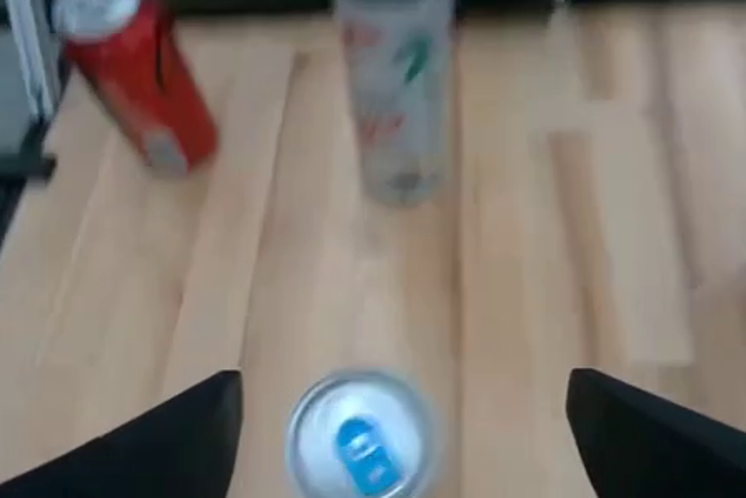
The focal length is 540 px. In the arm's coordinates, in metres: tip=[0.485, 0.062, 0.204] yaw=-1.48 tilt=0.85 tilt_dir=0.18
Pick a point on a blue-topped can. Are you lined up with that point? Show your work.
Blue-topped can: at (362, 445)
Spot straight below the gripper: (418, 461)
Gap right in the image ≈ -0.019 m
Gap up in the image ≈ 0.006 m
Image right, in the arm's axes = (cos(yaw), sin(yaw)) = (cos(-1.48), sin(-1.48)) = (0.091, -0.996)
Image up, in the arm's axes = (-sin(yaw), cos(yaw)) = (0.996, 0.091)
Move = gap right * image right + gap up * image up = -0.019 * (0.091, -0.996) + 0.006 * (0.996, 0.091) = (0.004, 0.019) m
Goal = tip + move = (0.485, 0.062) + (0.004, 0.019) = (0.489, 0.081) m
Length of the move = sqrt(0.004^2 + 0.019^2) = 0.019 m
Lined up (within 0.02 m)? 0.019 < 0.02, so yes
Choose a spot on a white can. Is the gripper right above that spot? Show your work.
White can: at (392, 24)
Spot straight below the gripper: (418, 461)
Gap right in the image ≈ -0.003 m
Gap up in the image ≈ 0.197 m
Image right, in the arm's axes = (cos(yaw), sin(yaw)) = (cos(-1.48), sin(-1.48)) = (0.091, -0.996)
Image up, in the arm's axes = (-sin(yaw), cos(yaw)) = (0.996, 0.091)
Move = gap right * image right + gap up * image up = -0.003 * (0.091, -0.996) + 0.197 * (0.996, 0.091) = (0.196, 0.021) m
Goal = tip + move = (0.485, 0.062) + (0.196, 0.021) = (0.681, 0.083) m
Length of the move = sqrt(0.196^2 + 0.021^2) = 0.197 m
Lined up (within 0.02 m)? 0.197 >= 0.02, so no
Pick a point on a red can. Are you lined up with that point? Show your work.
Red can: at (115, 25)
Spot straight below the gripper: (418, 461)
Gap right in the image ≈ -0.166 m
Gap up in the image ≈ 0.253 m
Image right, in the arm's axes = (cos(yaw), sin(yaw)) = (cos(-1.48), sin(-1.48)) = (0.091, -0.996)
Image up, in the arm's axes = (-sin(yaw), cos(yaw)) = (0.996, 0.091)
Move = gap right * image right + gap up * image up = -0.166 * (0.091, -0.996) + 0.253 * (0.996, 0.091) = (0.237, 0.188) m
Goal = tip + move = (0.485, 0.062) + (0.237, 0.188) = (0.722, 0.250) m
Length of the move = sqrt(0.237^2 + 0.188^2) = 0.303 m
Lined up (within 0.02 m)? 0.303 >= 0.02, so no
